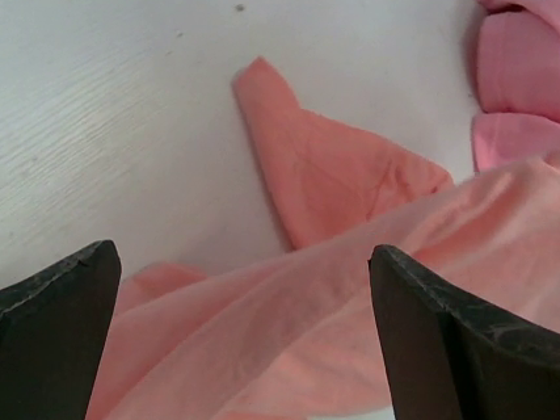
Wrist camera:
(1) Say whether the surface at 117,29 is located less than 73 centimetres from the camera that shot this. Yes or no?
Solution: Yes
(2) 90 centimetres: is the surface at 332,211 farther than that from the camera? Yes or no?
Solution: No
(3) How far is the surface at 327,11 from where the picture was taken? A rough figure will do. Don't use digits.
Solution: Forty-two centimetres
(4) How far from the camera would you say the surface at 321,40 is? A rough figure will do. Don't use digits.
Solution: Forty-one centimetres
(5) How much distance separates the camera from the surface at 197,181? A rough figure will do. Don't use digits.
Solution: Thirty-four centimetres
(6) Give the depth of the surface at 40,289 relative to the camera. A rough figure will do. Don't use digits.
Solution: Ten centimetres
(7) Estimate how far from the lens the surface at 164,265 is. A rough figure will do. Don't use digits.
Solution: Thirty-two centimetres
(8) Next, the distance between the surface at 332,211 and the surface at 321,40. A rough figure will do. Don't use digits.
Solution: Fourteen centimetres
